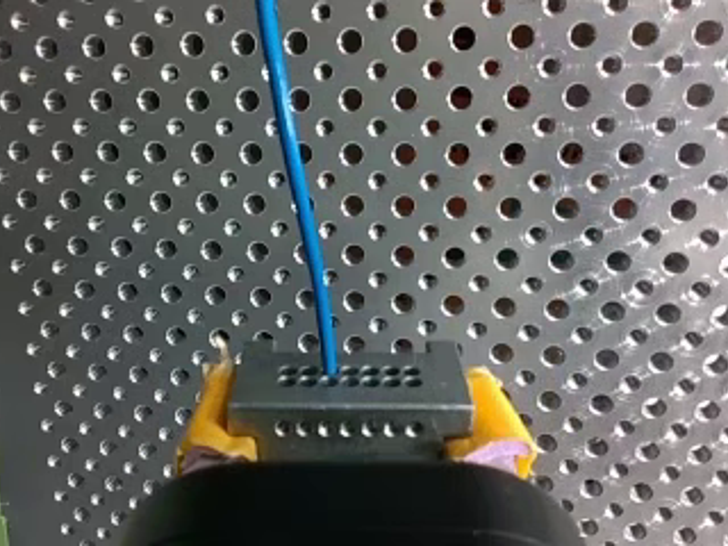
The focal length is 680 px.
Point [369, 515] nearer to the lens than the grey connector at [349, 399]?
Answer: Yes.
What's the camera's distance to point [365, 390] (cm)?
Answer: The distance between the lens and point [365, 390] is 12 cm.
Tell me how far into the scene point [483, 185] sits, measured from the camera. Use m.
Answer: Point [483, 185] sits 0.26 m from the camera.
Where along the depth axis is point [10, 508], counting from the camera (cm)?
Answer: Point [10, 508] appears at a camera distance of 34 cm.
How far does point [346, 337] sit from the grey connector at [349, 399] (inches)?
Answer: A string stretched from the grey connector at [349, 399] to point [346, 337] would measure 7 in.
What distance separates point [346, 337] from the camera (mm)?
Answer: Point [346, 337] appears at a camera distance of 288 mm.
